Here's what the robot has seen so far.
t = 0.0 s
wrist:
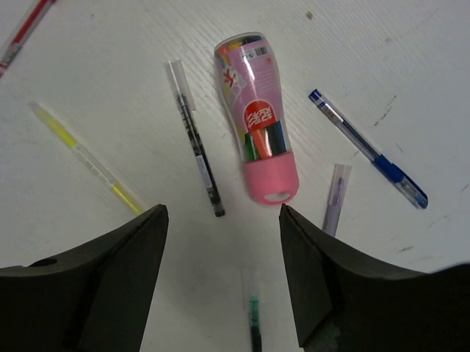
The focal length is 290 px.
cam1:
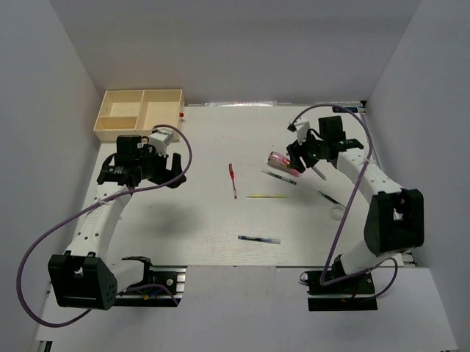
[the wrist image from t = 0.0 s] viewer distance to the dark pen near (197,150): 10.0 in
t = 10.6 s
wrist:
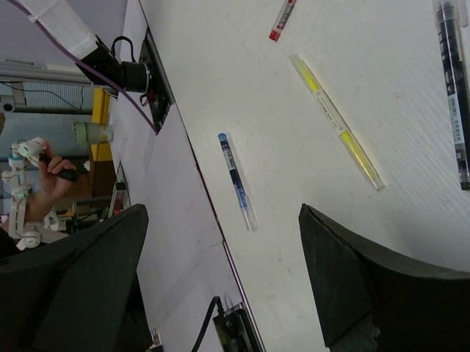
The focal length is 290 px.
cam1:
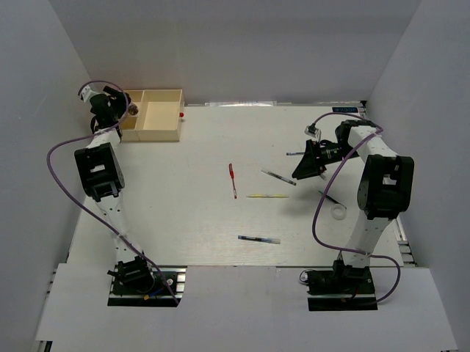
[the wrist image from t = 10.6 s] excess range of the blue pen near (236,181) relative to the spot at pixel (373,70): 6.5 in
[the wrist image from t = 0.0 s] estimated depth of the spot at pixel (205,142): 10.2 in
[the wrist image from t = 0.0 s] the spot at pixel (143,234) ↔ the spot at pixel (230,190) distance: 6.1 in
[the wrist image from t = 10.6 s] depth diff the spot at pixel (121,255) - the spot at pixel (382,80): -3.7 in
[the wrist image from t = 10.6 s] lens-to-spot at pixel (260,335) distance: 14.9 in
